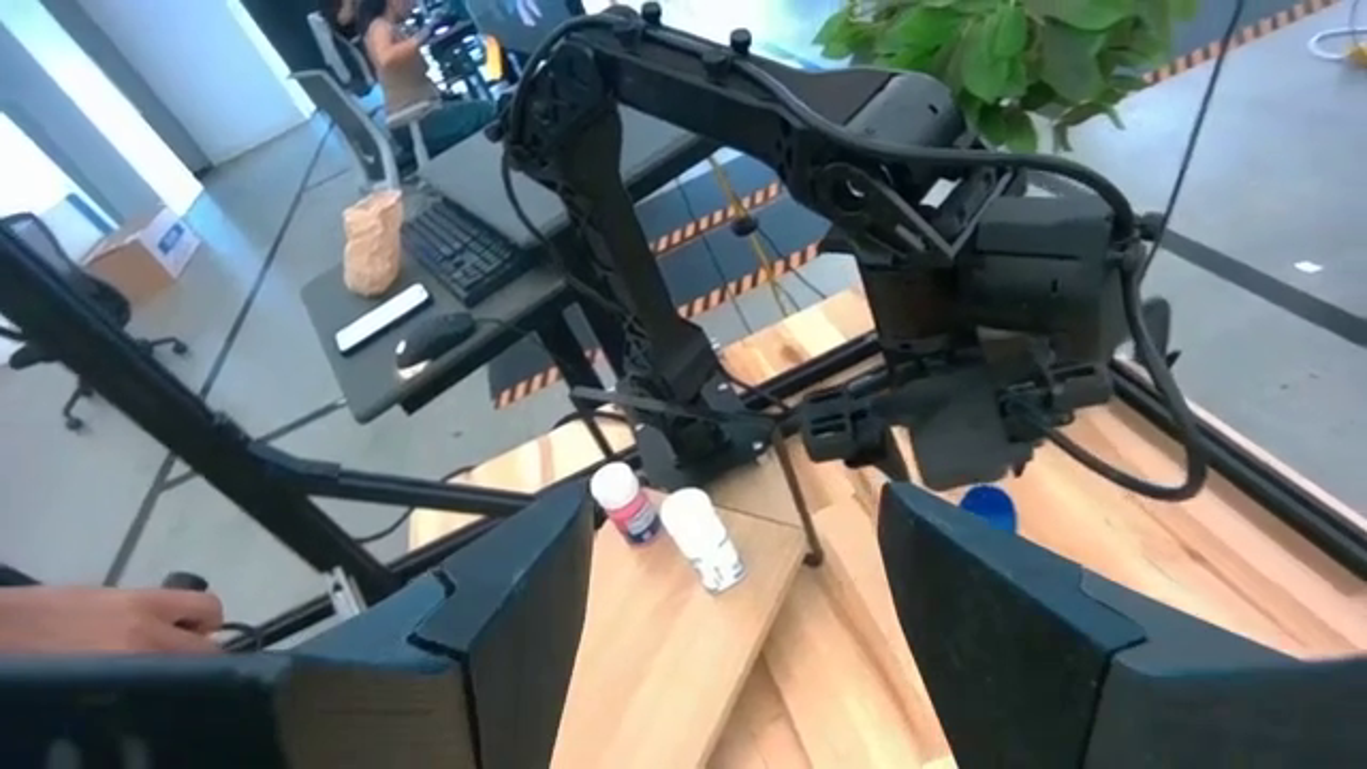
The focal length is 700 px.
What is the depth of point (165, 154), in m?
5.086
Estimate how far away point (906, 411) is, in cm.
39.0
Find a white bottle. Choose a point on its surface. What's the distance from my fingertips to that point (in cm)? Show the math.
Where the fingertips would meet: pixel (746, 506), depth ~ 10.9 cm
White bottle: pixel (690, 520), depth ~ 52.9 cm
Forward = object depth - fingertip depth = 52.9 - 10.9 = 42.0 cm
Right of the fingertips ~ -0.2 cm
Down from the fingertips ~ 8.2 cm
Distance = sqrt(forward**2 + right**2 + down**2) = sqrt(42.0**2 + (-0.2)**2 + 8.2**2) = 42.8 cm
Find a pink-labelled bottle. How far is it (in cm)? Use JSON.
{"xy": [614, 488], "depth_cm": 59.8}
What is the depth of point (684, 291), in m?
2.385
